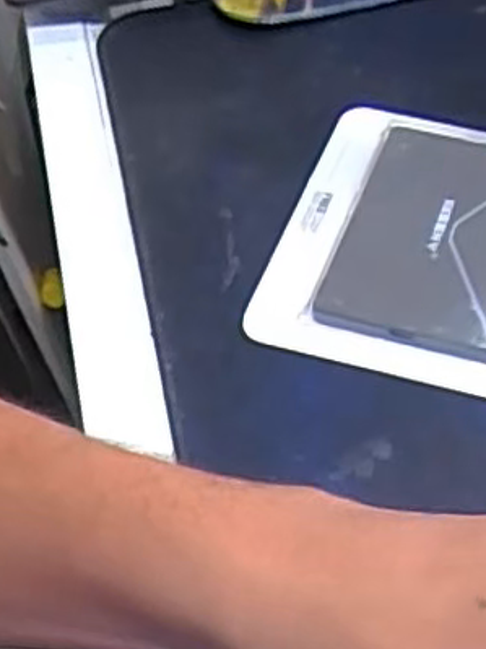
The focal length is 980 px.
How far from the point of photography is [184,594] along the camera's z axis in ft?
0.678

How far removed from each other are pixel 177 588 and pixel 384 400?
14.6 cm

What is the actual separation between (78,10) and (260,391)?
0.728 ft

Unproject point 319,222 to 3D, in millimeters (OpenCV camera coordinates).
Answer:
(30, -38, 386)

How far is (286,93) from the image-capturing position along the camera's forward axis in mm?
437

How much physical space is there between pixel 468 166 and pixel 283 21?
12.3 centimetres

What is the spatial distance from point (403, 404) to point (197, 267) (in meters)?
0.096

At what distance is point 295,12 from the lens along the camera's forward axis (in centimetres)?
46.5

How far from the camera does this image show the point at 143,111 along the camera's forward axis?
43.9 centimetres

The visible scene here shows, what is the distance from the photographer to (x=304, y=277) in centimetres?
36.9

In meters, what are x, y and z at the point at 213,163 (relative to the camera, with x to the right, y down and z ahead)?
(-0.010, -0.063, 0.415)

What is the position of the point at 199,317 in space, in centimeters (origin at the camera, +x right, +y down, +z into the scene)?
(-1.5, -0.1, 36.3)

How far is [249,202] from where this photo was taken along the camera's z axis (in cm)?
39.8

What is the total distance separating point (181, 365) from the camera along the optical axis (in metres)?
0.352

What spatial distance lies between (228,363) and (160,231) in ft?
0.233

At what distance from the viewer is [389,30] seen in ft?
1.520

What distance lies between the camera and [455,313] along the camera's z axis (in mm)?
350
